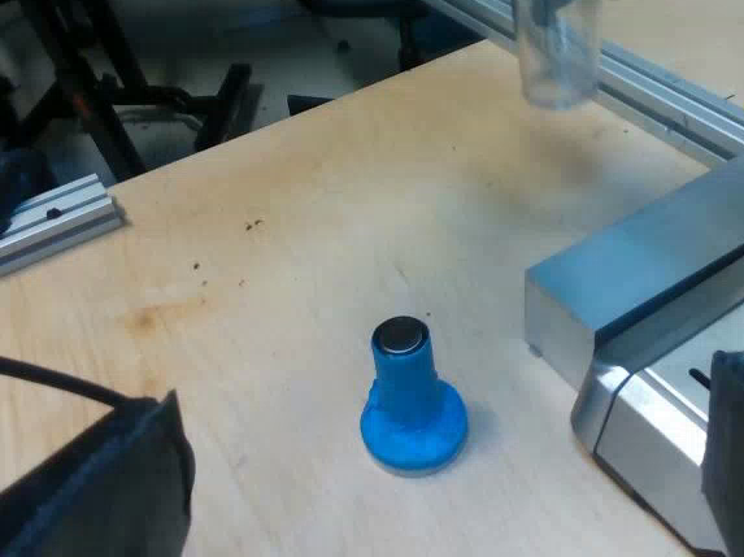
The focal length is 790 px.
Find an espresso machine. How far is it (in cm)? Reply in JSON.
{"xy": [675, 283], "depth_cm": 37.1}
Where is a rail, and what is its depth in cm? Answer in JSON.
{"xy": [675, 85], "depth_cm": 53.3}
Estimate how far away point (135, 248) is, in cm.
50.2
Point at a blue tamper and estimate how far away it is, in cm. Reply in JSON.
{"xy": [410, 396], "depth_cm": 34.6}
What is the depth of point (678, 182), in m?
0.51
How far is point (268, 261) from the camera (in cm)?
48.3
